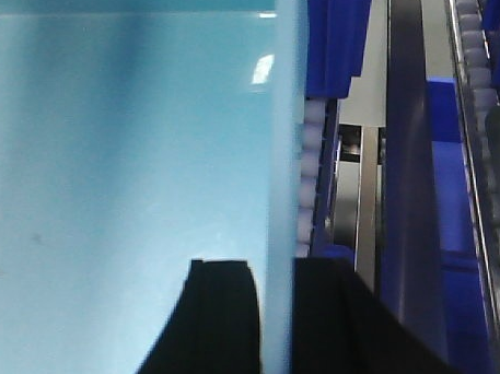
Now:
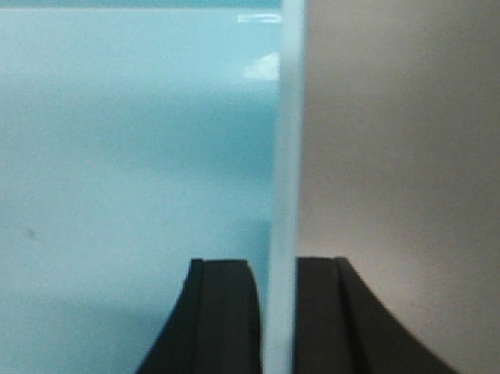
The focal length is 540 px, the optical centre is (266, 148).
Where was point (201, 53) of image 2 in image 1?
[184, 110]
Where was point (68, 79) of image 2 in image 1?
[43, 139]
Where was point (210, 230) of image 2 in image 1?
hidden
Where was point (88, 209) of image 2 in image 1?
[61, 281]
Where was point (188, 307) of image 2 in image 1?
on the gripper
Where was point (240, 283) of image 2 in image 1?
on the gripper
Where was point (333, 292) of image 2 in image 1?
on the gripper
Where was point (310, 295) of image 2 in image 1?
on the gripper
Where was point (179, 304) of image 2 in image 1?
on the gripper
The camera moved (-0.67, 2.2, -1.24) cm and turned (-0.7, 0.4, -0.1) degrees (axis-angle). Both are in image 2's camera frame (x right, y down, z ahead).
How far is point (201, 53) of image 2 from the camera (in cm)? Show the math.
In image 1: (184, 110)
Lens distortion: small
Without the rotation = (184, 110) rotated by (0.7, -0.4, 0.1) degrees = (180, 103)
Disparity in y = 103 − 53 = 50 px
Pixels from centre = 103 − 148 = -45 px
Depth = (focal length × move down − pixels from centre × move ahead) ÷ disparity = (540 × 2.2 − (-45) × (-1.24)) ÷ 50 = (1188 − 55.8) ÷ 50 = 1132.2 ÷ 50 = 22.6 cm
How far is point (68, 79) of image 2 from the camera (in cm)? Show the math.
In image 1: (43, 139)
Lens distortion: small
Without the rotation = (43, 139) rotated by (0.7, -0.4, 0.1) degrees = (39, 132)
Disparity in y = 132 − 79 = 53 px
Pixels from centre = 132 − 148 = -16 px
Depth = (focal length × move down − pixels from centre × move ahead) ÷ disparity = (540 × 2.2 − (-16) × (-1.24)) ÷ 53 = (1188 − 19.84) ÷ 53 = 1168.16 ÷ 53 = 22.0 cm
